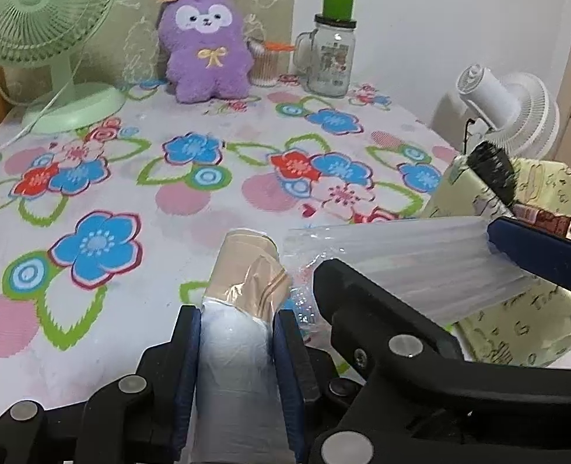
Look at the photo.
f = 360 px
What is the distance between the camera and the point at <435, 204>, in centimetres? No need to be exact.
Looks like 28 cm.

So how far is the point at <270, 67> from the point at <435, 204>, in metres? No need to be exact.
The distance is about 0.43 m.

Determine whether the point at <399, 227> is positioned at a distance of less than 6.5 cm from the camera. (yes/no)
No.

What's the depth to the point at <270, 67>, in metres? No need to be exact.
Maybe 0.58 m.

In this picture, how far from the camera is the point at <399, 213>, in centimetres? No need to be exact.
I'd estimate 36 cm.

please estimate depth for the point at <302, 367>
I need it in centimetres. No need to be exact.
8 cm from the camera.

